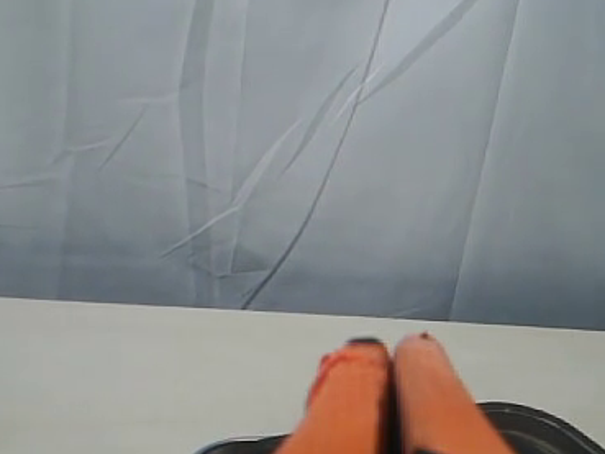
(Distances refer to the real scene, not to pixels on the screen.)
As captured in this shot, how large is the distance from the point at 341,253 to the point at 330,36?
0.229 meters

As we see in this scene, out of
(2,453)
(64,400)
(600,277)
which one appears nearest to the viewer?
(2,453)

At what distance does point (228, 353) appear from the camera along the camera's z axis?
0.674 metres

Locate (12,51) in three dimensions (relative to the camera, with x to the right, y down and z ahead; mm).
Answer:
(-250, -153, 728)

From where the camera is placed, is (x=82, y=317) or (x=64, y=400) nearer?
(x=64, y=400)

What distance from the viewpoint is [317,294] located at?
0.872 m

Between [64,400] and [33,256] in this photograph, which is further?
[33,256]

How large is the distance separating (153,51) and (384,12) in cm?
22.1

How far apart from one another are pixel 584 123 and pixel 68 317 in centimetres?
54.7

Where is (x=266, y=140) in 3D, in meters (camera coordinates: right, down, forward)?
(-0.036, -0.086, 0.803)

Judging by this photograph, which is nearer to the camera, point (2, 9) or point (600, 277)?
point (2, 9)

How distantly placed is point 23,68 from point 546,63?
501mm

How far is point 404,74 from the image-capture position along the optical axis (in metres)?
0.795

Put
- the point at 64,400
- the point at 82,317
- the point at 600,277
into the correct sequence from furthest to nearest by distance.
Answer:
the point at 600,277 > the point at 82,317 > the point at 64,400

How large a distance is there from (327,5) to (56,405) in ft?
1.388

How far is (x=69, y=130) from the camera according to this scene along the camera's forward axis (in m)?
0.760

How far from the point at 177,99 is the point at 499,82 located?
32.2 cm

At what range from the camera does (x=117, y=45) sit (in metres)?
0.742

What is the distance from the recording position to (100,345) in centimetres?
65.6

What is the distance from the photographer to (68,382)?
0.597 m

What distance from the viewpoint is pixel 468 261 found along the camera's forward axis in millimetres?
883

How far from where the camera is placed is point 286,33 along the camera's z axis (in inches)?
30.10

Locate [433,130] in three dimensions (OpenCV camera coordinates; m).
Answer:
(0.135, -0.100, 0.821)
